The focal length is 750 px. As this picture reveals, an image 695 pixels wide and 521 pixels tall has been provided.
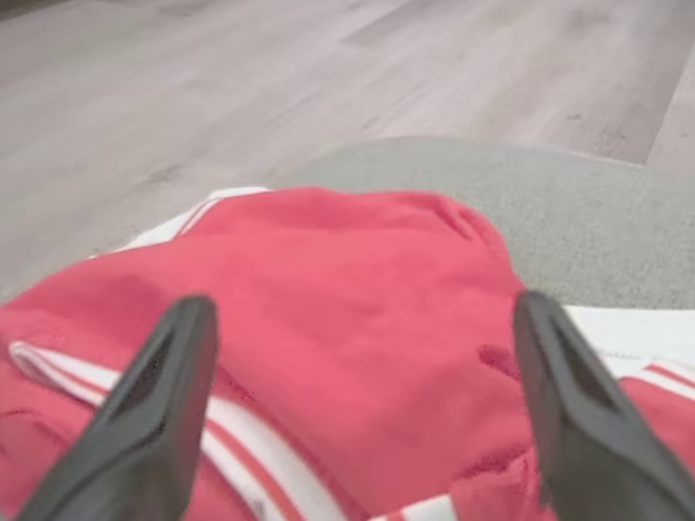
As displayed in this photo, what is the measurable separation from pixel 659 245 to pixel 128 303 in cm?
21.1

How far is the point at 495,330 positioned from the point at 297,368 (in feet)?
0.157

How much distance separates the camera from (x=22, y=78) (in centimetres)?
148.0

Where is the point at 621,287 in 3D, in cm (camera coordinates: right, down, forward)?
(10.3, 1.0, 27.9)

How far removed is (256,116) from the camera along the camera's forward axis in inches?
52.71

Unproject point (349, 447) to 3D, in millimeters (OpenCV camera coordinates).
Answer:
(0, 40, 158)

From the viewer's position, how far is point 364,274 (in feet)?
0.680

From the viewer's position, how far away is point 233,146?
1232 millimetres

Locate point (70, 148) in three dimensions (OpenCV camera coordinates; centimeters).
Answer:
(-45.3, -18.5, 122.7)

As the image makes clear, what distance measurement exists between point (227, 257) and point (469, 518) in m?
0.115

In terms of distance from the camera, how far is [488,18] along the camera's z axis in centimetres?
184.7

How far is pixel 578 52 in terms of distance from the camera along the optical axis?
163.9 cm

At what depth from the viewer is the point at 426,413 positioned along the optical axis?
15.7 centimetres

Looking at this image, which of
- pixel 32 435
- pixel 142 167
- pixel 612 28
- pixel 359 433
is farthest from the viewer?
pixel 612 28

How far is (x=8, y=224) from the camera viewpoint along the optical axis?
1031 mm

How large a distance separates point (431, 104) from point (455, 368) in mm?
1278

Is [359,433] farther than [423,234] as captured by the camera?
No

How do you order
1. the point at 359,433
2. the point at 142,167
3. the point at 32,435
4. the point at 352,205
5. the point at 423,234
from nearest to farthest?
1. the point at 359,433
2. the point at 32,435
3. the point at 423,234
4. the point at 352,205
5. the point at 142,167

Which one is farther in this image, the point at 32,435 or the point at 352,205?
the point at 352,205

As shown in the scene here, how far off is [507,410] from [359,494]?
0.036 metres

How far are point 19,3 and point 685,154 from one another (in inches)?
64.51

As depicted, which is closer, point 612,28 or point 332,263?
point 332,263

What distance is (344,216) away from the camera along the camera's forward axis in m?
0.268
